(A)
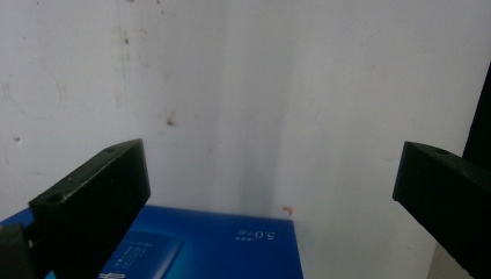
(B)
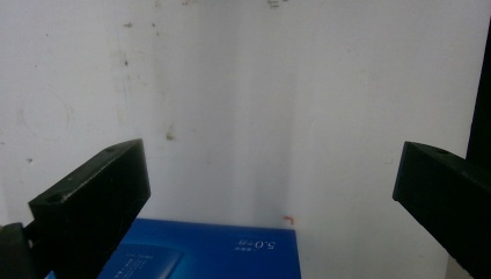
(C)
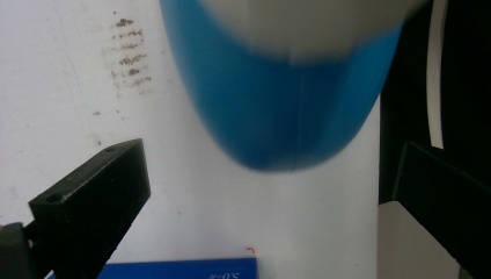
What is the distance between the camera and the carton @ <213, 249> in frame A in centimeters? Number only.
19.3
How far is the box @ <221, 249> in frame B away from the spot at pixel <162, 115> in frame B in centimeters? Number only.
12.8
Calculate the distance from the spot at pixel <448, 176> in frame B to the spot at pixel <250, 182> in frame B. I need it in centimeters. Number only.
17.4
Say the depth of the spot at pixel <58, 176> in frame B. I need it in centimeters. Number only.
25.7
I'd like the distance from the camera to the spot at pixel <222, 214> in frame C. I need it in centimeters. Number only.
28.5
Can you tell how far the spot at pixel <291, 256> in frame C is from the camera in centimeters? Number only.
29.5
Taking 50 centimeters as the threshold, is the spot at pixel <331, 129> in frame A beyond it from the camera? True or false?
false
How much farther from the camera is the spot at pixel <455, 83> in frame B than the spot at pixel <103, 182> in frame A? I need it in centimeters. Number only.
12.9
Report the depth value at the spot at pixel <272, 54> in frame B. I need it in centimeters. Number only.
21.0
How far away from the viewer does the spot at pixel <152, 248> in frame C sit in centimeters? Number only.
30.0
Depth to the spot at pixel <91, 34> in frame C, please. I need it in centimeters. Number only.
24.2
